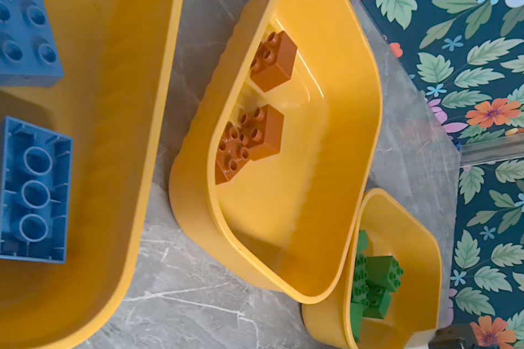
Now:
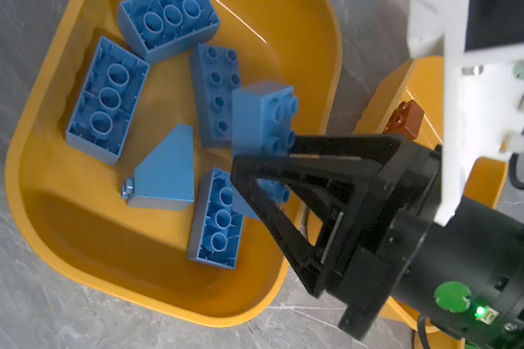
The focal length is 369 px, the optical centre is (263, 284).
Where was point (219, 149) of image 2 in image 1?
[16, 87]
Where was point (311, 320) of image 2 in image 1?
[186, 305]
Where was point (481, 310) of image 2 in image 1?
moved
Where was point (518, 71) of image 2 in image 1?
moved
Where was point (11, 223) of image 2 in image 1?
out of view
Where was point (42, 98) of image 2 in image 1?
out of view
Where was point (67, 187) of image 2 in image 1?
out of view
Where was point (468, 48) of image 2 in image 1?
moved
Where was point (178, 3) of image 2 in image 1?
out of view
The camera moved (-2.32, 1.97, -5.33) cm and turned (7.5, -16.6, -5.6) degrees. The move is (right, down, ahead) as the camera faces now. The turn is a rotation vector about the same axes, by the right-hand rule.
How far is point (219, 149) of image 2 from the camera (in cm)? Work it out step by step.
In image 1: (16, 87)
Lens distortion: small, but non-square pixels can throw off triangulation
Depth by eye ≈ 29.1 cm
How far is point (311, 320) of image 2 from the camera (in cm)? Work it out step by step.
In image 1: (186, 305)
Lens distortion: small
Without the rotation = (186, 305) rotated by (-7.5, 16.6, 5.6) degrees = (290, 351)
Parallax in y = 351 - 320 = 31 px
Pixels from centre = 351 - 284 = 67 px
Depth = (focal length * move down - pixels from centre * move ahead) / parallax = (369 * 1.97 - 67 * (-5.33)) / 31 = (726.93 - (-357.11)) / 31 = 1084.04 / 31 = 35.0 cm
